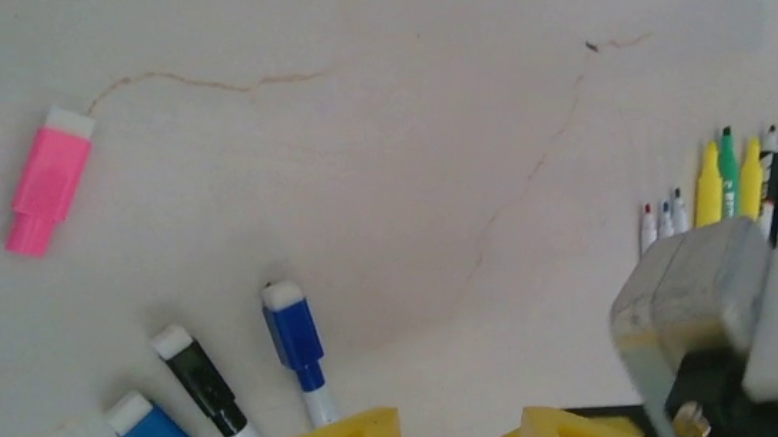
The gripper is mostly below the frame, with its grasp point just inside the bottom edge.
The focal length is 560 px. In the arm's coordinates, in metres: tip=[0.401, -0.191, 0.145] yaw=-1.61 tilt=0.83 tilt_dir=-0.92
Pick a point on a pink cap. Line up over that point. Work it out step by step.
Pink cap: pixel (50, 187)
Going straight down, the gripper lands at: (223, 344)
Gap right in the image ≈ -0.050 m
Gap up in the image ≈ 0.049 m
Image right, in the arm's axes = (cos(yaw), sin(yaw)) = (cos(-1.61), sin(-1.61)) = (-0.039, -0.999)
Image up, in the arm's axes = (-sin(yaw), cos(yaw)) = (0.999, -0.039)
Move = gap right * image right + gap up * image up = -0.050 * (-0.039, -0.999) + 0.049 * (0.999, -0.039) = (0.051, 0.048) m
Goal = tip + move = (0.401, -0.191) + (0.051, 0.048) = (0.452, -0.143) m
Length of the move = sqrt(0.051^2 + 0.048^2) = 0.070 m
Lined up to begin with (within 0.02 m)? 0.070 >= 0.02, so no
